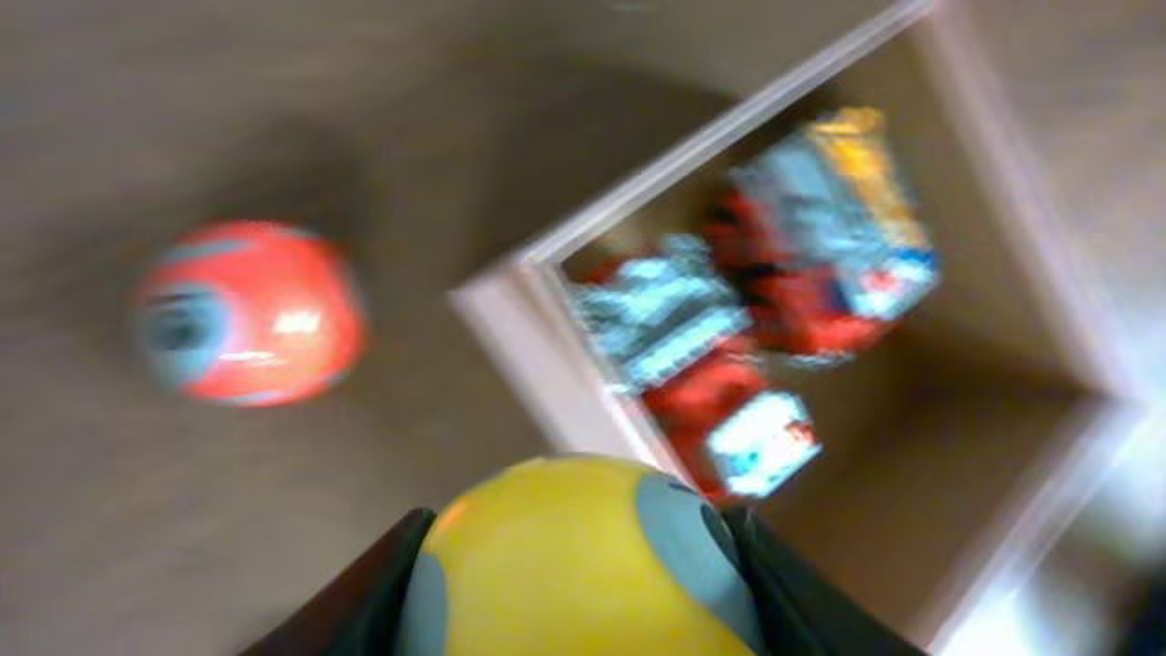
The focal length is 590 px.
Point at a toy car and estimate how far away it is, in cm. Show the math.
Location: (662, 316)
Opposite edges: (628, 259), (769, 491)
Apparent span = sqrt((769 - 628)^2 + (491 - 259)^2) = 271 px
Actual span: about 9.2 cm
Distance from the camera = focal length * actual span / apparent span = 590 * 9.2 / 271 = 20.0 cm
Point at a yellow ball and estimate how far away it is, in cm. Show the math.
Location: (576, 562)
Opposite edges: (419, 556), (735, 556)
Apparent span = 735 - 419 = 316 px
Actual span: about 4.1 cm
Distance from the camera = focal length * actual span / apparent span = 590 * 4.1 / 316 = 7.7 cm
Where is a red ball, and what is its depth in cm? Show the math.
Location: (248, 297)
Opposite edges: (251, 221), (251, 405)
Apparent span = 405 - 221 = 184 px
Actual span: about 5.6 cm
Distance from the camera = focal length * actual span / apparent span = 590 * 5.6 / 184 = 18.0 cm
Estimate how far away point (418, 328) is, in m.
0.242
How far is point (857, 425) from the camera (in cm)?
31.8
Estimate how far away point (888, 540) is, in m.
0.255
